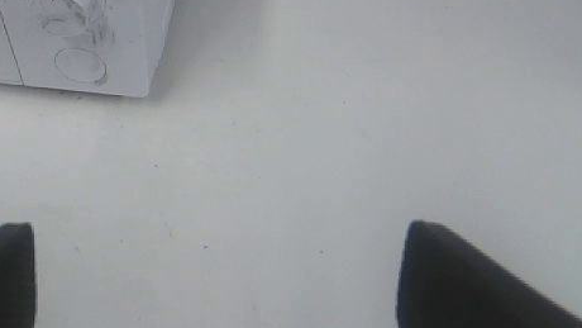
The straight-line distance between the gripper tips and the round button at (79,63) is 33.6 cm.
